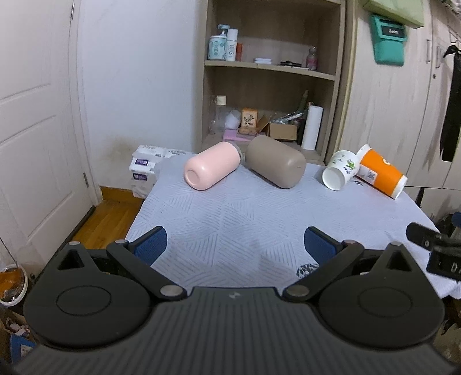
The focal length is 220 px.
I'm curious how wide the pink tumbler is. Answer: 6 cm
How far from the camera would you say the orange cup at x=380, y=173 is? Answer: 40 cm
How far is the orange cup at x=380, y=173 away from the pink tumbler at x=209, y=167? Answer: 37 cm
